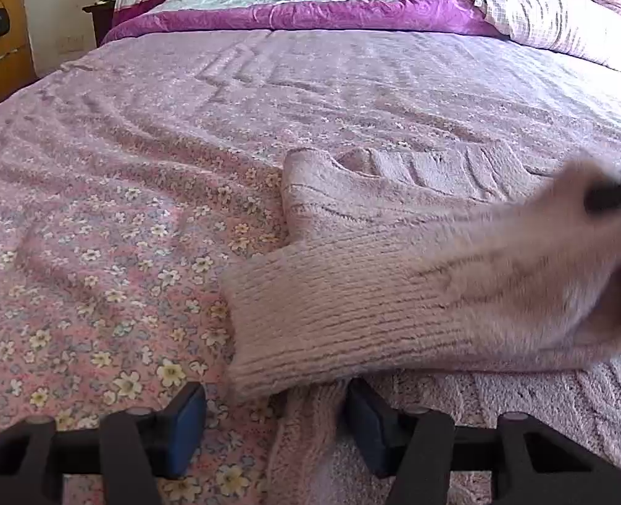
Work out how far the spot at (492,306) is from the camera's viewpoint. About 16 cm
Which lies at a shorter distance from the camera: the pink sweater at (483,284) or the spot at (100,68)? The pink sweater at (483,284)
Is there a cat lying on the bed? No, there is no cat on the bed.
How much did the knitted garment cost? Can't tell from the photo.
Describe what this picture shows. A pink knitted garment is being folded on a bed with a floral cover, with dark gripper jaws at the bottom of the view.
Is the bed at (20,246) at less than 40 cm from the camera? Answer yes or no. Yes
